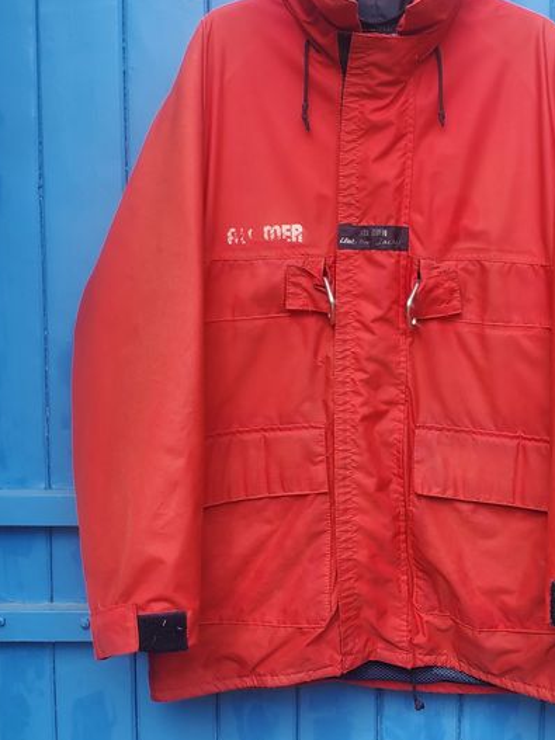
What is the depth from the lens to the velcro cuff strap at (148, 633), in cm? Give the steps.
Edge pixels: (92, 640), (188, 630)
Real span across the view: about 11.8 cm
Span in pixels = sqrt((188 - 92)^2 + (640 - 630)^2) = 97 px
Focal length: about 1050 px
Distance = focal length * real span / span in pixels = 1050 * 11.8 / 97 = 127.7 cm
